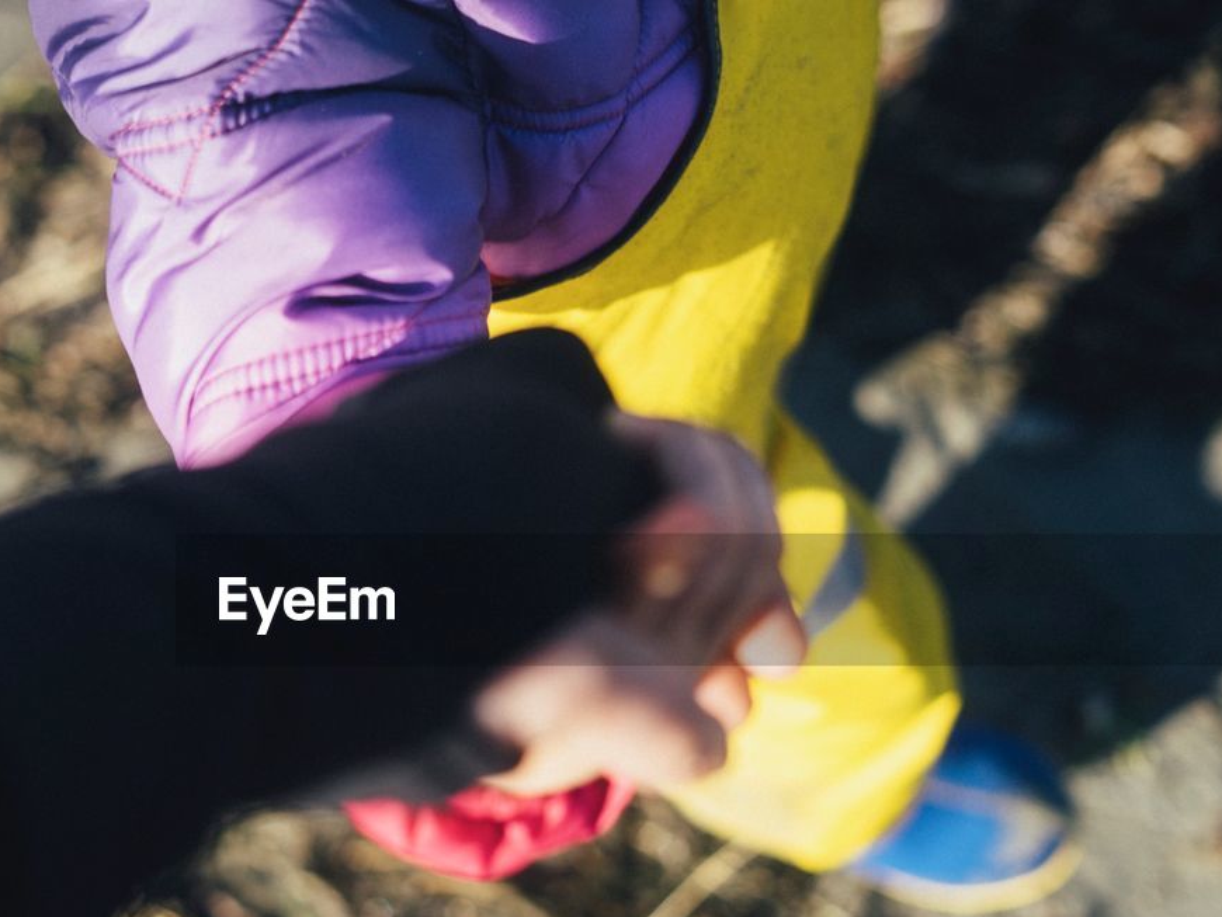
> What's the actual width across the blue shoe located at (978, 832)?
Around 71mm across.
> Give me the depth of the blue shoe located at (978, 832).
Depth: 587mm.
